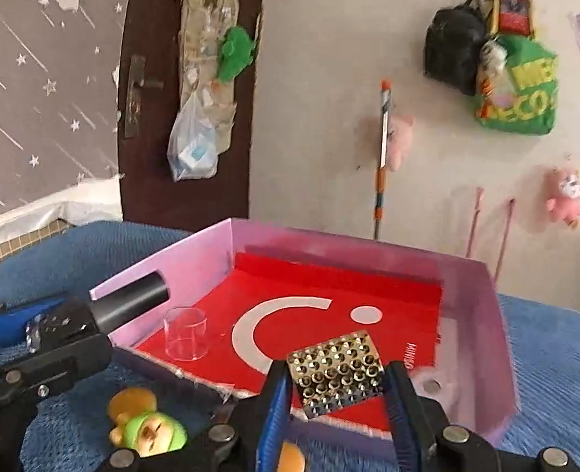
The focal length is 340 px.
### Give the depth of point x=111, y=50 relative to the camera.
Roughly 71.2 cm

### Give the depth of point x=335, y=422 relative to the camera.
Roughly 16.7 cm

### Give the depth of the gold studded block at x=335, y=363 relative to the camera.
Roughly 10.5 cm

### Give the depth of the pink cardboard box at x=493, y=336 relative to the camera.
Roughly 22.2 cm

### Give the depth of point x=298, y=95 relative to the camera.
Roughly 142.8 cm

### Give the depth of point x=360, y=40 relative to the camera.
Roughly 123.8 cm

